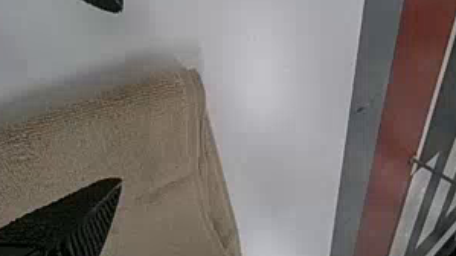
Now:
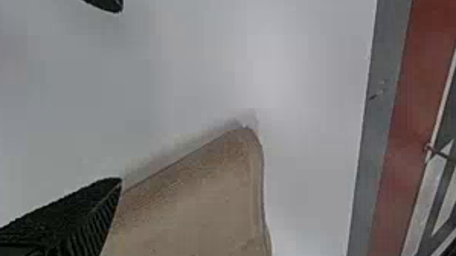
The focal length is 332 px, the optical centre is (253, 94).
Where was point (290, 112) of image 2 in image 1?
[271, 127]
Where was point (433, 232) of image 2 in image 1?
[418, 244]
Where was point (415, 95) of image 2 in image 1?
[402, 107]
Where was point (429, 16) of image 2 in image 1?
[417, 30]
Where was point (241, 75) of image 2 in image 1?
[222, 91]
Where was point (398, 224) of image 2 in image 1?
[383, 235]
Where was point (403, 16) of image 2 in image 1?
[392, 29]
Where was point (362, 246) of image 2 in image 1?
out of view
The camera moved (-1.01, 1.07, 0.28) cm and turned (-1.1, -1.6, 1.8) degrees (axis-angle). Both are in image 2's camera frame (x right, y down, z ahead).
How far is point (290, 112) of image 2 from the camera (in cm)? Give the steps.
In image 1: (271, 127)
Lens distortion: small
Without the rotation = (271, 127) rotated by (1.1, 1.6, -1.8) degrees = (281, 120)
Shift in x = 281 - 290 = -9 px, too small to triangulate
Depth by eye ≈ 39.3 cm
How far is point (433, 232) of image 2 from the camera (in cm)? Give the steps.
In image 1: (418, 244)
Lens distortion: small
Without the rotation = (418, 244) rotated by (1.1, 1.6, -1.8) degrees = (433, 233)
Shift in y = 233 - 232 = 1 px, too small to triangulate
Depth by eye ≈ 486.5 cm
